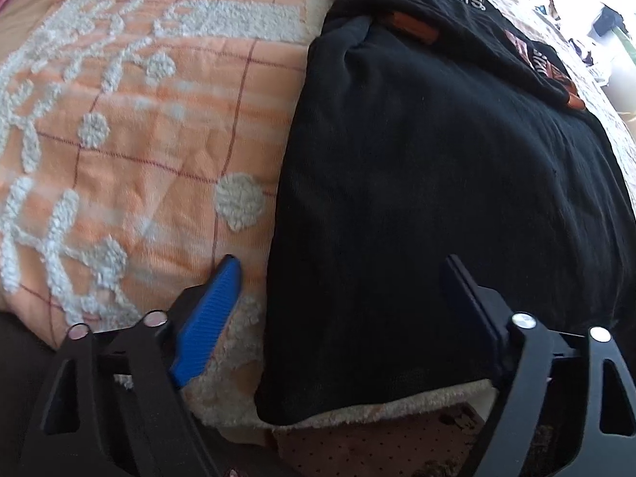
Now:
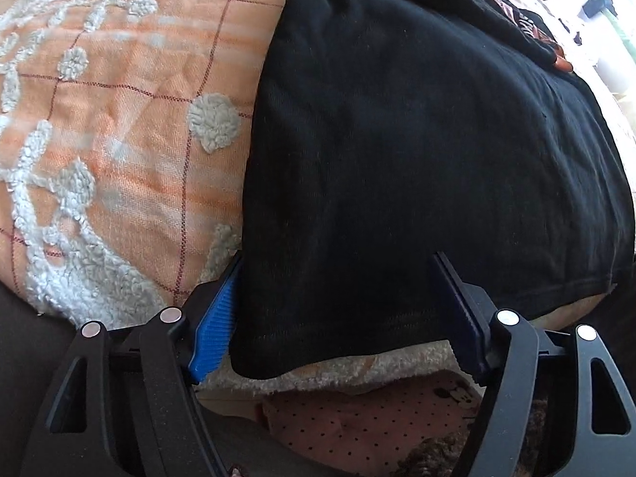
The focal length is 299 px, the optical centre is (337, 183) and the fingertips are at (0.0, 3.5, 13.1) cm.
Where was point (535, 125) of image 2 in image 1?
[545, 183]
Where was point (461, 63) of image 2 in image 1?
[476, 125]
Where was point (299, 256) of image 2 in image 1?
[319, 328]
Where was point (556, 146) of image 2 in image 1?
[564, 199]
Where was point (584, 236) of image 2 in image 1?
[587, 284]
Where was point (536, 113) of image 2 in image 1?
[547, 170]
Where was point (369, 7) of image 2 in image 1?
[387, 70]
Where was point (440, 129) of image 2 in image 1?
[453, 201]
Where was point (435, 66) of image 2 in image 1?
[450, 133]
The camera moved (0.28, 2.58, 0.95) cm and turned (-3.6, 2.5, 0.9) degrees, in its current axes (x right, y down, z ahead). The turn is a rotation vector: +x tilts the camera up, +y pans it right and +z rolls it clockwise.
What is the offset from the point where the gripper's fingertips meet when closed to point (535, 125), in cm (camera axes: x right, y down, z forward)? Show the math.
Match in image 1: (545, 183)
Lens distortion: too large to triangulate
Depth by eye ≈ 16.9 cm
Right of the camera ≈ 13.5 cm
Down from the camera ≈ -4.0 cm
From the fingertips = (right, down, depth) − fingertips = (13.5, -4.0, 16.9) − (0.0, 3.5, 13.1) = (13.5, -7.5, 3.8) cm
Would the fingertips close on that exact spot? no
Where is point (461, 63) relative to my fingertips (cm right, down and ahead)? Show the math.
Match in image 1: (476, 125)
Lens distortion: too large to triangulate
Depth by eye ≈ 15.5 cm
Right of the camera ≈ 7.3 cm
Down from the camera ≈ -7.1 cm
From the fingertips = (right, down, depth) − fingertips = (7.3, -7.1, 15.5) − (0.0, 3.5, 13.1) = (7.3, -10.6, 2.4) cm
Would the fingertips close on that exact spot? no
